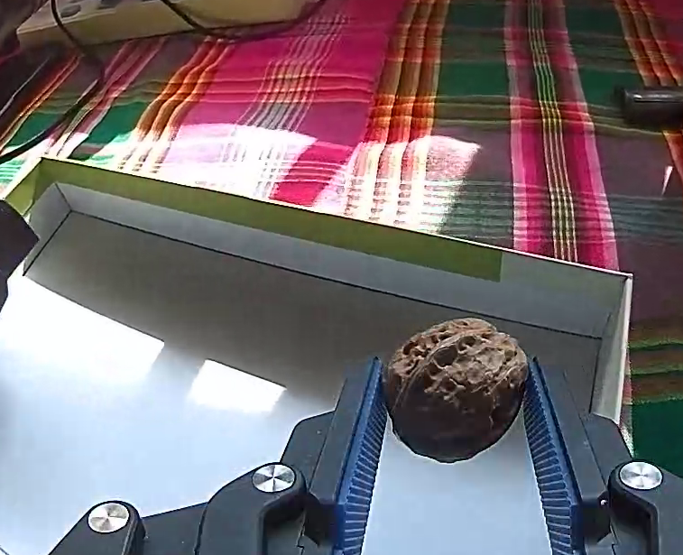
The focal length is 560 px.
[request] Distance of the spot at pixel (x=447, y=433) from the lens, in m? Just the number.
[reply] 0.105
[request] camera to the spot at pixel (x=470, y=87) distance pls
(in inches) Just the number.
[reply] 10.4
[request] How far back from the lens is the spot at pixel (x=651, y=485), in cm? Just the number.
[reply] 6.8
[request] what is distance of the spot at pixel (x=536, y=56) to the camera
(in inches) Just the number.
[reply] 10.9
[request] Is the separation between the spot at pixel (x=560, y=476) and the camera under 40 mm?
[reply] No.
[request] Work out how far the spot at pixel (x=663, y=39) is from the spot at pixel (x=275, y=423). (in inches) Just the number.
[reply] 12.2
